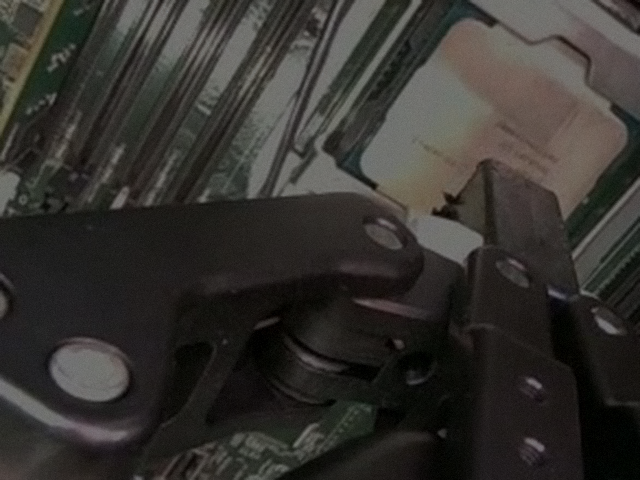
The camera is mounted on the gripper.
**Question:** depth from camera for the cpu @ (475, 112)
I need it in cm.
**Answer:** 16.8

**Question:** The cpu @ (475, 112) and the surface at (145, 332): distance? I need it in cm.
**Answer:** 10.5

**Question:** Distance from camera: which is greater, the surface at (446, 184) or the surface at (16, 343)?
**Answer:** surface at (446, 184)

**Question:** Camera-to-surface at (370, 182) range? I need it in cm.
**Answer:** 17.9

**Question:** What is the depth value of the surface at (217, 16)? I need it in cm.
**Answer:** 16.9

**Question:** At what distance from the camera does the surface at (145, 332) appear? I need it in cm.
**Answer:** 7.9

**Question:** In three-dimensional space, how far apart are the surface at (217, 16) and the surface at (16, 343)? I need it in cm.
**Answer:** 10.9

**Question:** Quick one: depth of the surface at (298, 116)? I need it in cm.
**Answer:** 17.7

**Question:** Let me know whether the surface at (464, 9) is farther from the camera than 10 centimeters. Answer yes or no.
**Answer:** yes

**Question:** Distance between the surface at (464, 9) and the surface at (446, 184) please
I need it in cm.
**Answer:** 3.5

